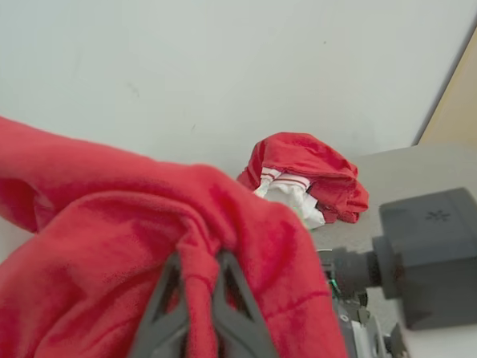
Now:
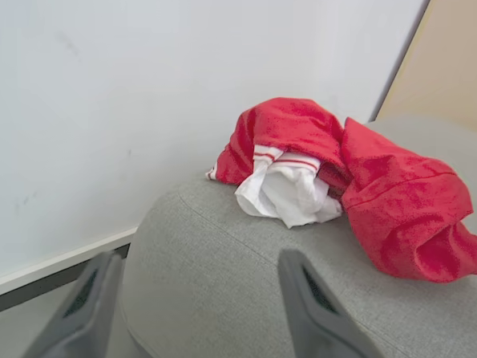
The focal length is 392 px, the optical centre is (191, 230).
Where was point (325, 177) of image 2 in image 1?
[317, 192]
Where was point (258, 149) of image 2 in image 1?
[264, 170]
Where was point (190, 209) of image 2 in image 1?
hidden
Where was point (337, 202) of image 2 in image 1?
[321, 214]
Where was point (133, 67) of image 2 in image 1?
[182, 101]
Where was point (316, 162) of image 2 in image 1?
[306, 180]
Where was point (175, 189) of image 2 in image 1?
hidden
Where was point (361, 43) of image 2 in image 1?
[400, 72]
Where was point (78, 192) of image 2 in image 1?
hidden
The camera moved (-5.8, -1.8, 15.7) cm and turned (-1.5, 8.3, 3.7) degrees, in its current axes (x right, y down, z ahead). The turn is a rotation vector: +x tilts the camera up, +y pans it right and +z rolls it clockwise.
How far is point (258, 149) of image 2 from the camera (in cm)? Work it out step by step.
Match in image 1: (264, 170)
Lens distortion: small
Without the rotation = (264, 170) rotated by (1.5, -8.3, -3.7) degrees = (202, 158)
Shift in x = 202 − 258 = -56 px
Pixels from centre = 202 − 191 = 11 px
Depth = (focal length × move right − pixels from centre × move ahead) / shift = (392 × (-5.8) − 11 × 15.7) / (-56) = (-2273.6 − 172.7) / (-56) = -2446.3 / (-56) = 43.7 cm
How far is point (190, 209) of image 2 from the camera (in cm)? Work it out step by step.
Match in image 1: hidden, so can't triangulate
Depth by eye ≈ 47.5 cm
